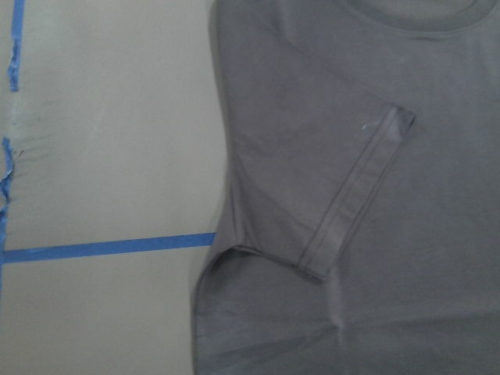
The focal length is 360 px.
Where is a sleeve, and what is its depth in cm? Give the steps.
Position in the image: (315, 140)
Opposite edges: (214, 248), (316, 59)
Apparent size = √((316 − 214)² + (248 − 59)²) = 215 px
Physical size ≈ 19.5 cm
Distance from the camera = focal length × physical size / apparent size = 360 × 19.5 / 215 = 32.7 cm
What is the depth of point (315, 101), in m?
0.325
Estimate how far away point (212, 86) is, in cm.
32.7
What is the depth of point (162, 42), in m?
0.337
